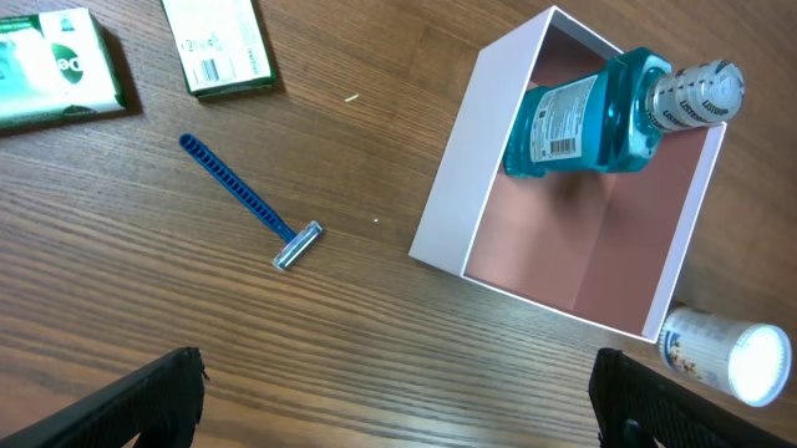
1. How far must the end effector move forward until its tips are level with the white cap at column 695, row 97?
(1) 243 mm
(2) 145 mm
2
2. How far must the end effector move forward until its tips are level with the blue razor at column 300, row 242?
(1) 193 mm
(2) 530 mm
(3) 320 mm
1
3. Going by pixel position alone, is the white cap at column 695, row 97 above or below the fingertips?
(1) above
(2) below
1
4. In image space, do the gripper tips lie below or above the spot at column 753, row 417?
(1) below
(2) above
2
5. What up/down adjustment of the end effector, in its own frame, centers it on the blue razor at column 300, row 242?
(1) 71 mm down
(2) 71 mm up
1
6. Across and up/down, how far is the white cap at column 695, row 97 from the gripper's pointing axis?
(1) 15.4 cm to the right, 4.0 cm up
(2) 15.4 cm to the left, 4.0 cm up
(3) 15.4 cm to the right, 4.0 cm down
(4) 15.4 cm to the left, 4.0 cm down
1
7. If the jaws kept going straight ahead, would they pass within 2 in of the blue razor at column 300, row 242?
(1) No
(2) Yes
1
